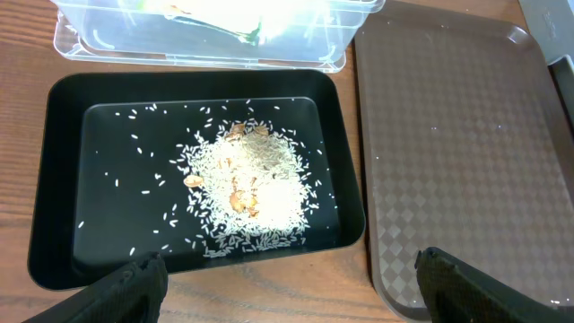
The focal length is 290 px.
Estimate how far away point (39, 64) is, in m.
0.303
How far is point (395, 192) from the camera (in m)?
0.326
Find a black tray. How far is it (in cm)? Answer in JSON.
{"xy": [91, 155], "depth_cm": 28.0}
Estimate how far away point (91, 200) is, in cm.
26.7
